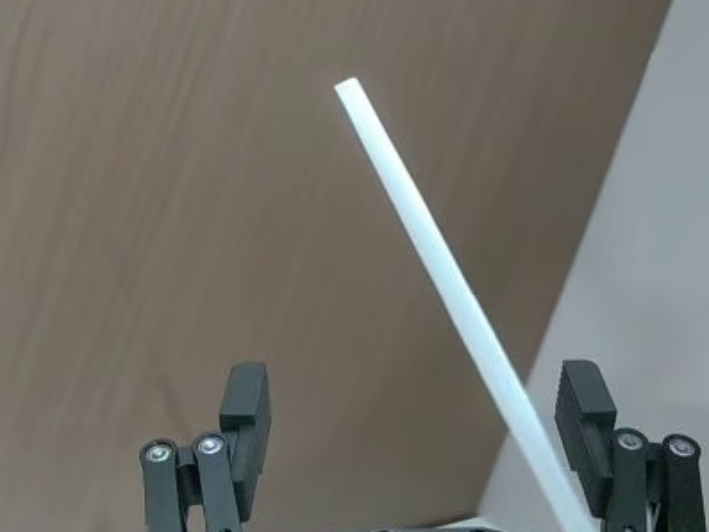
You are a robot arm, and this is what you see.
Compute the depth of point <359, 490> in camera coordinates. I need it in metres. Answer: 0.696
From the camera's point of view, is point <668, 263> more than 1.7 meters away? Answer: no
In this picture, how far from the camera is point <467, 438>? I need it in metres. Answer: 0.815
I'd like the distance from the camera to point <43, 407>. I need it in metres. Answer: 0.427
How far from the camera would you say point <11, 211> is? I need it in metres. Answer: 0.373
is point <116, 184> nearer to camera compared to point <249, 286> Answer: yes
